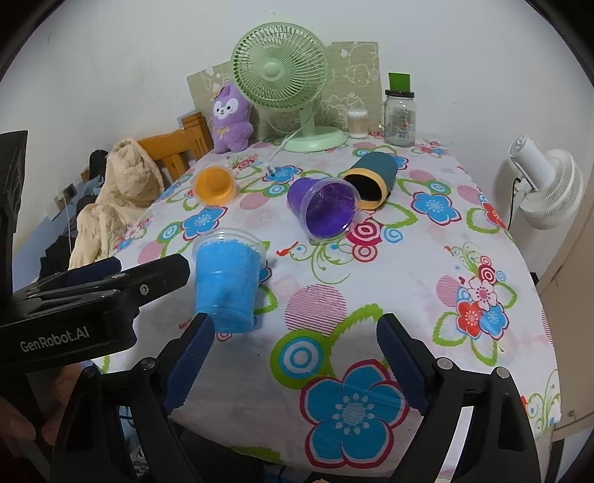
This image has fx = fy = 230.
distance from camera to the point at (x=349, y=412)? A rough figure will do. -> Estimated at 14 cm.
What distance is the point at (x=187, y=362) from the camera at? A rough figure will do. -> Roughly 8 cm.
Compute the depth of the point at (x=253, y=297) in camera coordinates. A rough figure will do. -> It's 20 cm away.
Measured from the camera, is the point at (x=137, y=218) farther than the point at (x=285, y=315)? -> Yes.
Which of the point at (x=418, y=140) and the point at (x=387, y=383) is at the front, depth-wise? -> The point at (x=387, y=383) sits closer.
